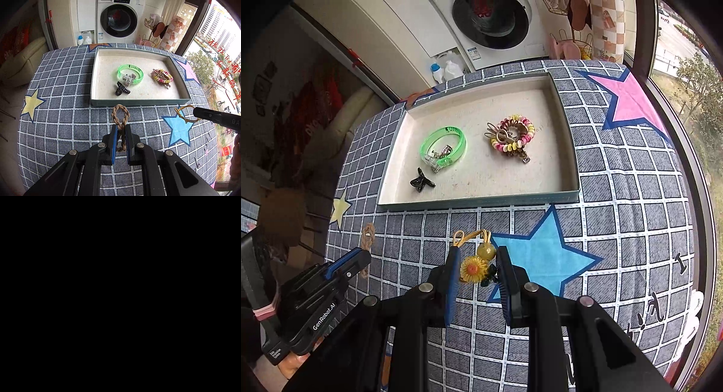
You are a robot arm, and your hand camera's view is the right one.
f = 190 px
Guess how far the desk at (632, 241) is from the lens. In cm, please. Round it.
15 centimetres
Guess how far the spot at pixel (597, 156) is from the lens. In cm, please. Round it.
20 centimetres
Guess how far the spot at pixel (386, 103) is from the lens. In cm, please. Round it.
118 centimetres
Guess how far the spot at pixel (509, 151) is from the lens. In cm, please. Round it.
22 centimetres
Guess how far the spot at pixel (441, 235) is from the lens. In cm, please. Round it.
25 centimetres
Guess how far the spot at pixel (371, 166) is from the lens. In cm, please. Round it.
37 centimetres
